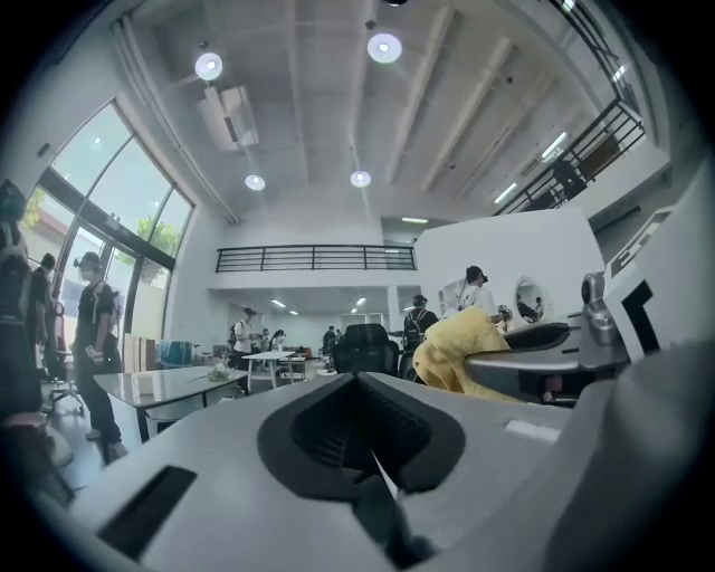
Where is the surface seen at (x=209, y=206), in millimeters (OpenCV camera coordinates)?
(-4316, -2430, 3795)

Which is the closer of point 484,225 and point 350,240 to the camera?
point 484,225

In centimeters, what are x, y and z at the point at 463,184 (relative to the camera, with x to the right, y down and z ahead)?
(393.3, -377.2, 500.1)

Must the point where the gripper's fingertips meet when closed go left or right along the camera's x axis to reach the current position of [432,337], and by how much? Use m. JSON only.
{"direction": "right", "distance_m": 0.074}

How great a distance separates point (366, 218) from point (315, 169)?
2.33 m

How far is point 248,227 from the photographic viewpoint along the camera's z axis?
4.72m

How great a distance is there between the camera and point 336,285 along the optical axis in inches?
174.80

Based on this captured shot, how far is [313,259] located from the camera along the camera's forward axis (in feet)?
15.32

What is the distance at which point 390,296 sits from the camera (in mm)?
4485

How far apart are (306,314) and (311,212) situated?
3682mm

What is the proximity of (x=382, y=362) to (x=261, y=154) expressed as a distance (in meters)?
5.87

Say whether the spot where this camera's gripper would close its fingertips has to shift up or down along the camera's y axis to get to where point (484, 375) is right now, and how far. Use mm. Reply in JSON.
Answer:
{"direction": "down", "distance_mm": 20}

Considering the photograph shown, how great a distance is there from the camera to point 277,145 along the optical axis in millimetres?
3614

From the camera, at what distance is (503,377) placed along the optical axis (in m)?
0.09

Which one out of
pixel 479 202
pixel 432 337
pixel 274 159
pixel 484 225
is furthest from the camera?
pixel 479 202

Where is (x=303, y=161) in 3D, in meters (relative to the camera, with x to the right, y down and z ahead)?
(-1.525, -3.724, 4.175)

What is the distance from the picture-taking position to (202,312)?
3657 mm

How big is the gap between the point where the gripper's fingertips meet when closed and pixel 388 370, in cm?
125.1

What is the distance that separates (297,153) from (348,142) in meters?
1.47

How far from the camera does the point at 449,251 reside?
330.5 cm

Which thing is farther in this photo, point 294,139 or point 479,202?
point 479,202

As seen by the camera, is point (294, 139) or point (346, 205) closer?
point (294, 139)

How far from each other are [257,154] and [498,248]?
6.20 m

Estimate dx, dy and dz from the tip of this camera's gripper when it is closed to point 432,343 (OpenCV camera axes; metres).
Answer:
(0.075, 0.006, 0.056)

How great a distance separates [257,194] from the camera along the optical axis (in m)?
4.92

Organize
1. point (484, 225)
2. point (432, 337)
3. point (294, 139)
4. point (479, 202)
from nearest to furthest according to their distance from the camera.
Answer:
point (432, 337) < point (484, 225) < point (294, 139) < point (479, 202)

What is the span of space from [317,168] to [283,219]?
199.7 centimetres
